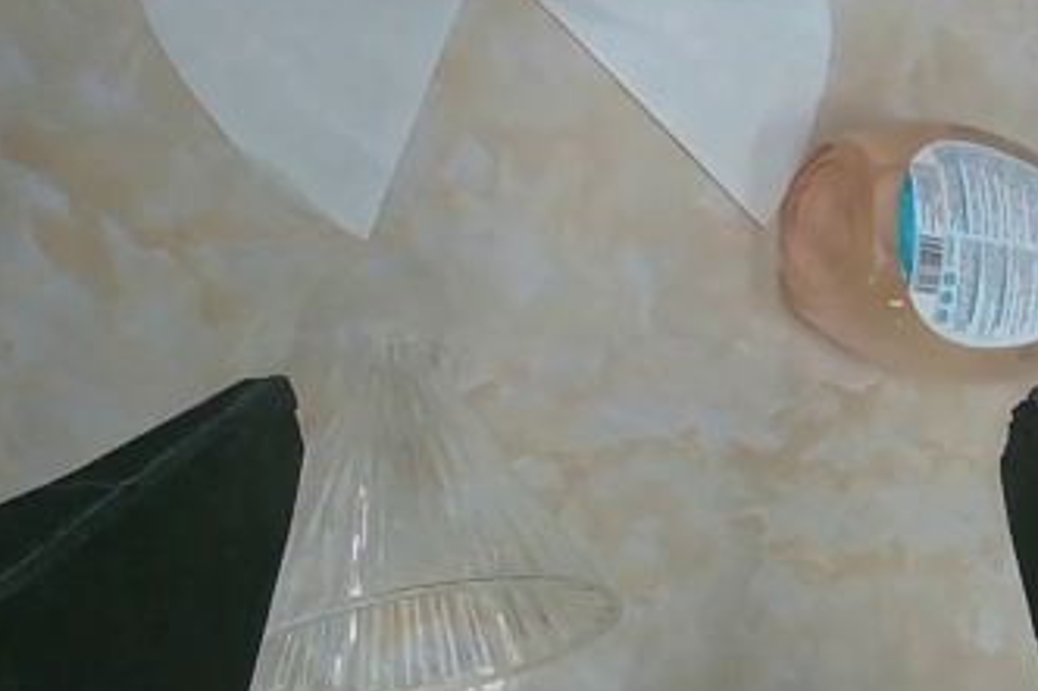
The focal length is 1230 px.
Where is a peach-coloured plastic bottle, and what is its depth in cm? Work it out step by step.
Pixel: (942, 251)
Opposite edges: (1000, 377), (1030, 151)
Size in pixels = sqrt((1030 - 1000)^2 + (377 - 151)^2) = 228 px
True size: about 7.9 cm
Distance from the camera = focal length * true size / size in pixels = 1230 * 7.9 / 228 = 42.6 cm
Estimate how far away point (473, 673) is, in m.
0.34
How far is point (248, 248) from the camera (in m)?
0.33
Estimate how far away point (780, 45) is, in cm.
42.6
